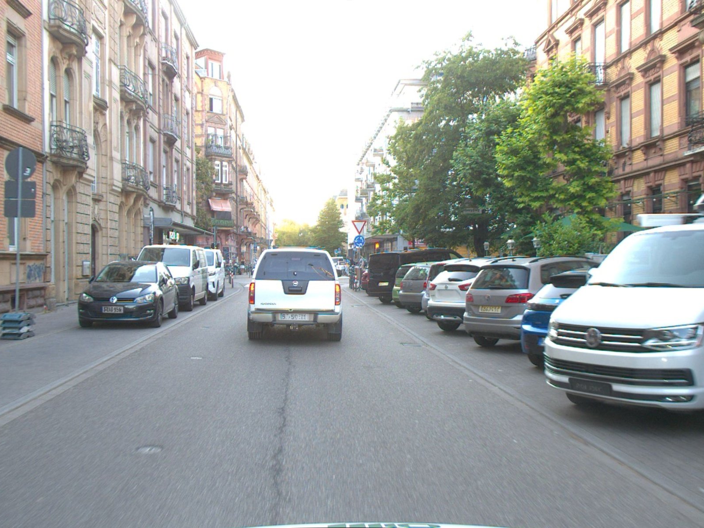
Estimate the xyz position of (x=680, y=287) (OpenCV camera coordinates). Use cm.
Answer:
(314, 22, 683)

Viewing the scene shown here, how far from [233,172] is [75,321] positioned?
61.8 meters

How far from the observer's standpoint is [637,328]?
6682 mm

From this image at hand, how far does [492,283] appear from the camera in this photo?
1269 cm

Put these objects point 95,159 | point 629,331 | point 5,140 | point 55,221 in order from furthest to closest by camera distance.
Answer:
point 95,159
point 55,221
point 5,140
point 629,331

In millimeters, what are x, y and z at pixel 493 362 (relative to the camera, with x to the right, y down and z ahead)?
(2224, 1482, 11194)

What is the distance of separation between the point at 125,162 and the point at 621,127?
2031 centimetres

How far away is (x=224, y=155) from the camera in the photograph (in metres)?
70.7

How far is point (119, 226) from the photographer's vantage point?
28.1 meters

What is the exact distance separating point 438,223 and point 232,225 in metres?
39.2

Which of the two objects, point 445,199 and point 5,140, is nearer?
point 5,140

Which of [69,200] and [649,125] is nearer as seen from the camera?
[69,200]

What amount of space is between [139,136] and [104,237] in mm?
7322

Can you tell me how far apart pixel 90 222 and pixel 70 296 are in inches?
106

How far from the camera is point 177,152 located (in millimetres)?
41530

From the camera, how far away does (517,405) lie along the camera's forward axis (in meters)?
7.95

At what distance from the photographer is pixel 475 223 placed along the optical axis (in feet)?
120

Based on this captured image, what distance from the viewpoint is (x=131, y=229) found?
101 ft

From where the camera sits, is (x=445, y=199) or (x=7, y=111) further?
(x=445, y=199)

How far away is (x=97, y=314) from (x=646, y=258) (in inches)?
459

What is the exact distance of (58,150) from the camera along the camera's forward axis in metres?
21.4

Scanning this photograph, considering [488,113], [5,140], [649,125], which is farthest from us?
[488,113]

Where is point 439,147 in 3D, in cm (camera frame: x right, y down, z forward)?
(450, -571, 3656)
